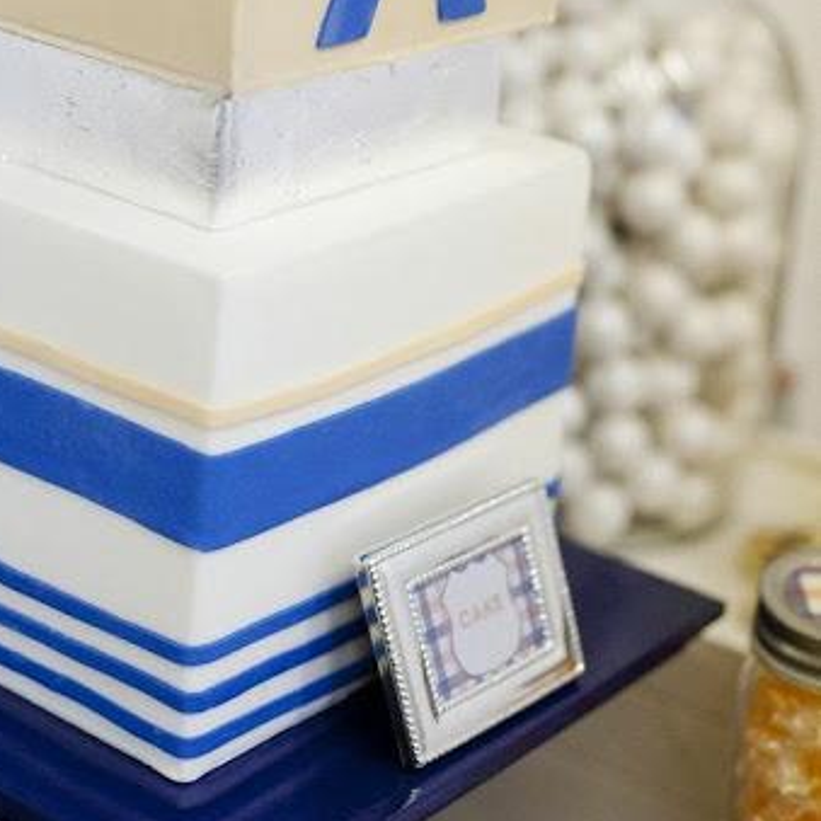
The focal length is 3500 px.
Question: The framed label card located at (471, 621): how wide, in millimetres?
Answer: 79 millimetres

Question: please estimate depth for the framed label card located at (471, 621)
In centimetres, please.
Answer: Around 113.1 centimetres.

